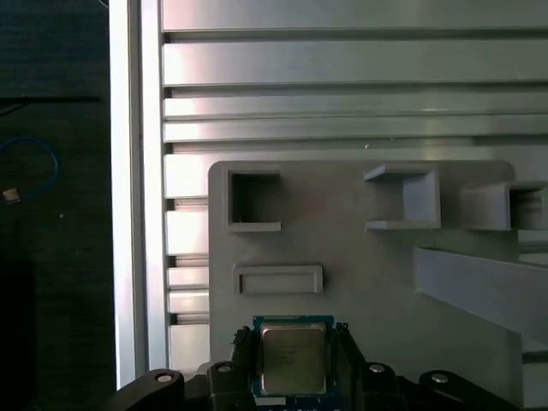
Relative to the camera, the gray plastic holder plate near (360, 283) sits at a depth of 0.233 meters.
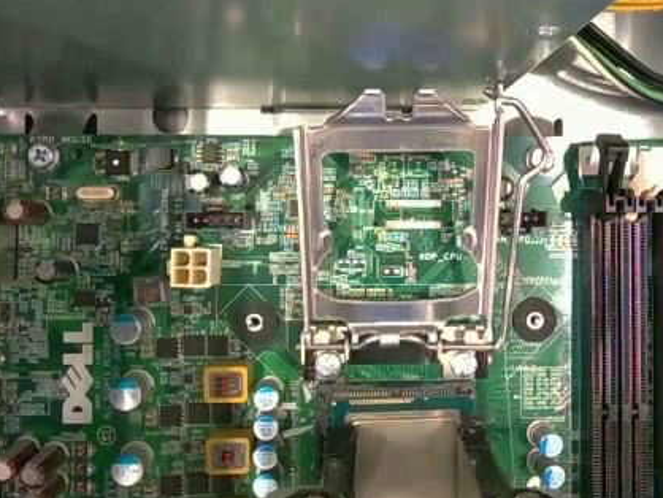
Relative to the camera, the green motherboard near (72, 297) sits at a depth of 0.172 meters.
